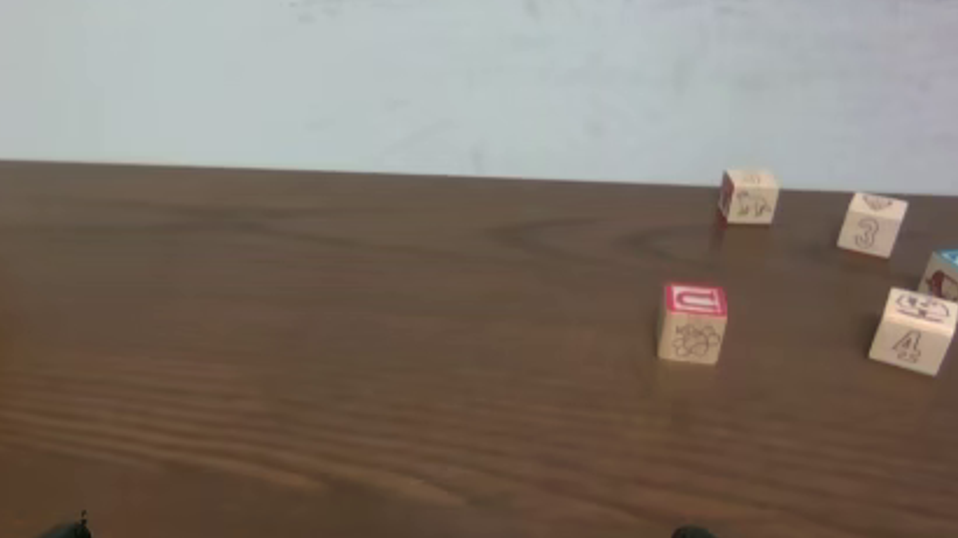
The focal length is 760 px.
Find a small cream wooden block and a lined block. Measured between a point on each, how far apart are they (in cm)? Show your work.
Small cream wooden block: at (919, 317), depth ≈ 37.0 cm
Lined block: at (877, 213), depth ≈ 47.2 cm
Gap across the image ≈ 7.9 cm
Depth gap = 47.2 − 37.0 = 10.2 cm
Straight-line distance = √(gap across the image² + depth gap²) = √(7.9² + 10.2²) = 12.9 cm
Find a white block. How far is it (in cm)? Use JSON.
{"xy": [749, 187], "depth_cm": 51.0}
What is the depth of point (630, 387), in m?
0.379
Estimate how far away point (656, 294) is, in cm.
45.1
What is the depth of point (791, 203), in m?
0.548
